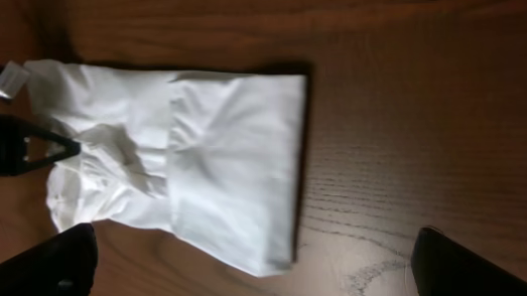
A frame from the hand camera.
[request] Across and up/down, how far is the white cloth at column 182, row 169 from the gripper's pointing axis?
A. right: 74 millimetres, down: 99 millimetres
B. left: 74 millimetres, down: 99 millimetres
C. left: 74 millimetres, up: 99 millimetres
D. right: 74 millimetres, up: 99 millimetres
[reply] B.
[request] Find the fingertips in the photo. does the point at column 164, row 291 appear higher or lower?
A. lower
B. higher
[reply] A.
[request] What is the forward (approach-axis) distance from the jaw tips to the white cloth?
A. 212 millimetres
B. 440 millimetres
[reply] A.
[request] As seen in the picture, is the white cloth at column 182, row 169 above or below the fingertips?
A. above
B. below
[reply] A.
